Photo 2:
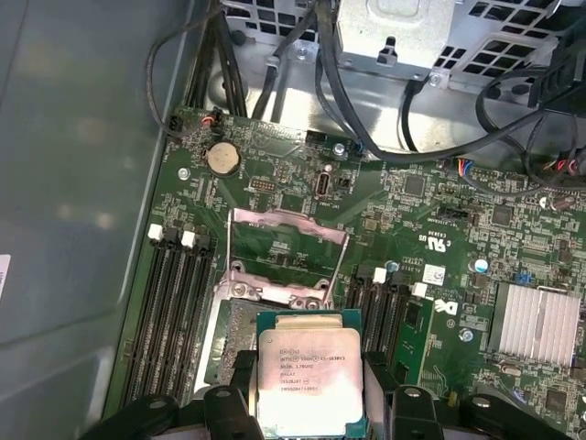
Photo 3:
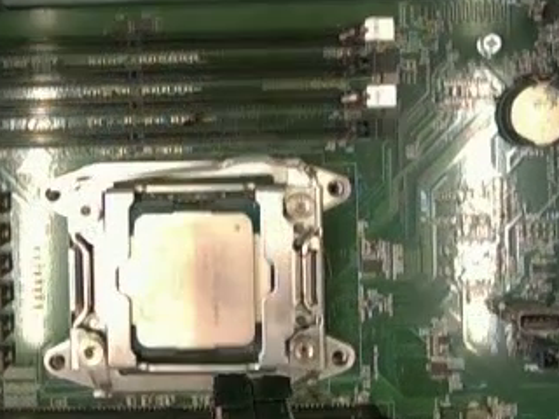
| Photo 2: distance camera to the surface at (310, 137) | 231 mm. |
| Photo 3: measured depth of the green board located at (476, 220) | 238 mm. |
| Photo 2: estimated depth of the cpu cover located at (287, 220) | 231 mm. |
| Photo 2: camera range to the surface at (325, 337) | 154 mm. |
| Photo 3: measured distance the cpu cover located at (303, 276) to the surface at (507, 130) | 82 mm. |
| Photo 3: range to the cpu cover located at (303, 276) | 229 mm. |
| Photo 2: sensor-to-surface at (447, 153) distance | 222 mm. |
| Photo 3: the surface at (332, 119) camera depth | 229 mm. |
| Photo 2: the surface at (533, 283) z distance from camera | 226 mm. |
